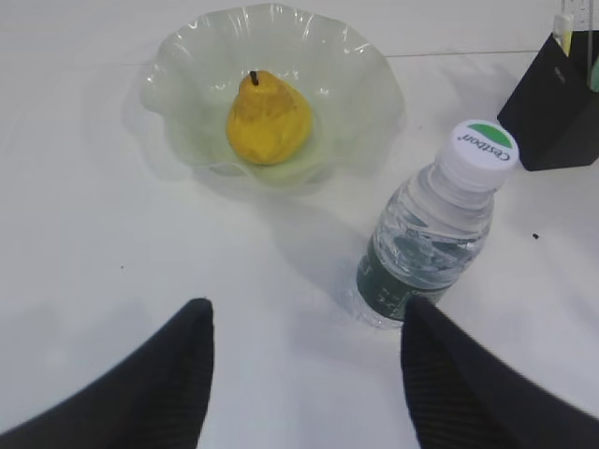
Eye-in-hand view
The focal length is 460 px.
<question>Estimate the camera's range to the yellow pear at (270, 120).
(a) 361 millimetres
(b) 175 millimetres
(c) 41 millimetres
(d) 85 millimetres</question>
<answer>(a)</answer>
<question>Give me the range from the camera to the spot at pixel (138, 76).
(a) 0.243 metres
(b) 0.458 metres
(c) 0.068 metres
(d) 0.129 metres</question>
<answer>(b)</answer>
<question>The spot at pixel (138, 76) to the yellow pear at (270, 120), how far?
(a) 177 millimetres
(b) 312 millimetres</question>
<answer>(a)</answer>
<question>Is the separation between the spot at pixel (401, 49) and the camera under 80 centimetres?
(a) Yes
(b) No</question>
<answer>(a)</answer>
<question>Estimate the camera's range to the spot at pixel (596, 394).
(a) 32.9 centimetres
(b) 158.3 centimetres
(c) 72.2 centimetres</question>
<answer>(a)</answer>
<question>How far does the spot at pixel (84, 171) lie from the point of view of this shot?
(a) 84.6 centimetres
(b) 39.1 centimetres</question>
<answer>(b)</answer>
